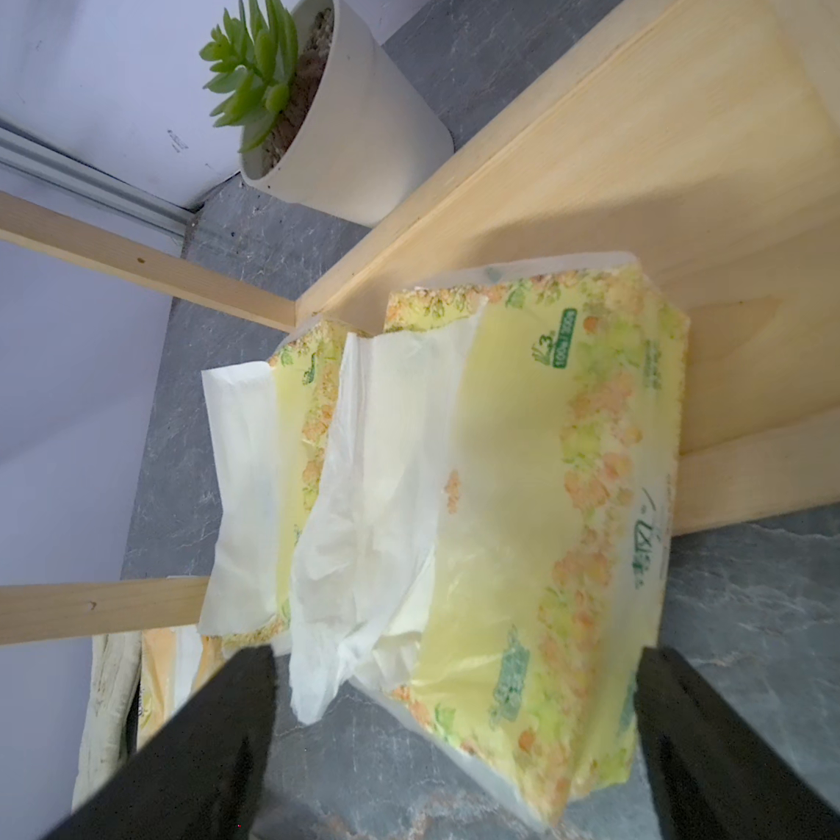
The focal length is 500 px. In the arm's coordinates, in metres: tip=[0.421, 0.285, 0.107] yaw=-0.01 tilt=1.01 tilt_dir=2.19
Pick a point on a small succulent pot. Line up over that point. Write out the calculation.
Small succulent pot: pixel (344, 122)
Going straight down, the gripper lands at: (536, 661)
Gap right in the image ≈ -0.090 m
Gap up in the image ≈ 0.200 m
Image right, in the arm's axes = (cos(yaw), sin(yaw)) = (cos(-0.01), sin(-0.01)) = (1.000, -0.010)
Image up, in the arm's axes = (-sin(yaw), cos(yaw)) = (0.010, 1.000)
Move = gap right * image right + gap up * image up = -0.090 * (1.000, -0.010) + 0.200 * (0.010, 1.000) = (-0.088, 0.201) m
New position = tip + move = (0.421, 0.285) + (-0.088, 0.201) = (0.333, 0.486) m
Length of the move = sqrt((-0.088)^2 + 0.201^2) = 0.219 m
Lined up before the move (within 0.02 m)? 0.219 >= 0.02, so no
